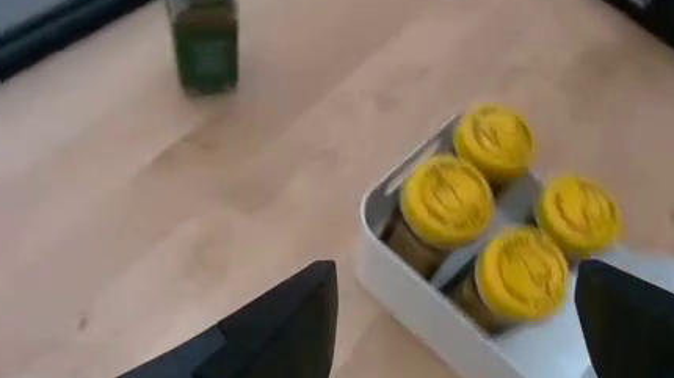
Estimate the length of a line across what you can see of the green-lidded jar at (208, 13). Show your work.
True size ≈ 4.0 cm
Endpoints: (169, 15), (236, 12)
Size in the image = √((236 − 169)² + (15 − 12)²) = 67 px
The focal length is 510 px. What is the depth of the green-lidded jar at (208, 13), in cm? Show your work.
Depth = focal length × true size / size in the image = 510 × 4.0 / 67 = 30.4 cm
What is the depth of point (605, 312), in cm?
9.1
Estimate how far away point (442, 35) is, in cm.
48.5
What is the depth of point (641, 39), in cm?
56.7
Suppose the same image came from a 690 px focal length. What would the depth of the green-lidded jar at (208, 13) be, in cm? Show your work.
Depth = focal length × true size / size in the image = 690 × 4.0 / 67 = 41.2 cm
